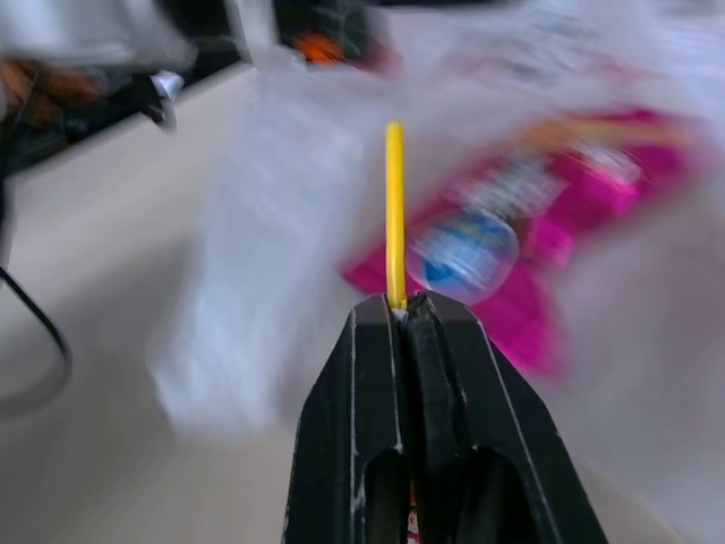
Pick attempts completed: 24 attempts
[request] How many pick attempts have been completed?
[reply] 24 pick attempts have been completed.
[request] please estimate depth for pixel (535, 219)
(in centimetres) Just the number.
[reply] 19.2
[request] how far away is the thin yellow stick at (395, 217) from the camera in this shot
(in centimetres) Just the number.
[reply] 10.2
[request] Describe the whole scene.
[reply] A black gripper reaches up from the bottom of the photo, with a thin yellow stick at its tip. Behind it, a bright pink packet with a blue round patch lies among whitish plastic on a pale surface. Dark and orange items and a black cable appear towards the upper left and left edge, and much of the view is blurred.
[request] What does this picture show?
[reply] It shows a black gripper with a thin yellow stick at its tip, in front of a blurry pink packet and whitish plastic on a pale surface.
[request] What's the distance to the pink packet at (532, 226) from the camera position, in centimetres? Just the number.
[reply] 19.1
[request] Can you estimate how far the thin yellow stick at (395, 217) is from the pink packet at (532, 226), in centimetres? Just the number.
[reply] 11.1
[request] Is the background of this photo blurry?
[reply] Yes, it is blurry.
